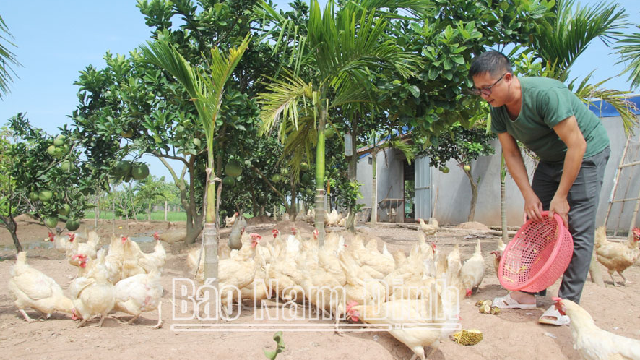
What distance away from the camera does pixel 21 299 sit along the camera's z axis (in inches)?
144

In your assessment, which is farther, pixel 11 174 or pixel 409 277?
pixel 11 174

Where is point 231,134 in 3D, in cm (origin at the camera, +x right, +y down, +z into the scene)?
(-135, -69, 589)

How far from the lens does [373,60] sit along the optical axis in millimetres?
4507

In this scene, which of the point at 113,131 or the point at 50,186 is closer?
the point at 113,131

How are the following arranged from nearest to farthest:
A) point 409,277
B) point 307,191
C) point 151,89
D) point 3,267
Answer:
point 409,277 < point 151,89 < point 3,267 < point 307,191

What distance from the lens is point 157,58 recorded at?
11.9ft

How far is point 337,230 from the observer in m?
11.7

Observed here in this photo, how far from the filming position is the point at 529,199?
3161mm

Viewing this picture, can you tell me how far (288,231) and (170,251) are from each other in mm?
3043

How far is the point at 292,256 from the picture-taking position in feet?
16.5

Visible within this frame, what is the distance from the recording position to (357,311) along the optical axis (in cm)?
325

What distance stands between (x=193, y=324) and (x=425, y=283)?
2.12 metres

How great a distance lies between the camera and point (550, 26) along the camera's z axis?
460 cm

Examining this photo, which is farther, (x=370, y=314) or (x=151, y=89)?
(x=151, y=89)

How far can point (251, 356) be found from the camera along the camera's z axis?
2631 millimetres

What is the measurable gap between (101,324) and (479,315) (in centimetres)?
351

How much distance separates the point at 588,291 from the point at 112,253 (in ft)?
18.6

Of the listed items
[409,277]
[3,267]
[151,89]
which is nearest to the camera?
[409,277]

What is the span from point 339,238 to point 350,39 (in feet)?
9.41

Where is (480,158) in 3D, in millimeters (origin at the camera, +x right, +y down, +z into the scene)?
(6248, -823, 15035)

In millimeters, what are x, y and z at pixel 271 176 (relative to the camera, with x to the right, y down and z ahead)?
(-1485, -116, 11731)

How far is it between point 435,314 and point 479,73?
1.80 meters
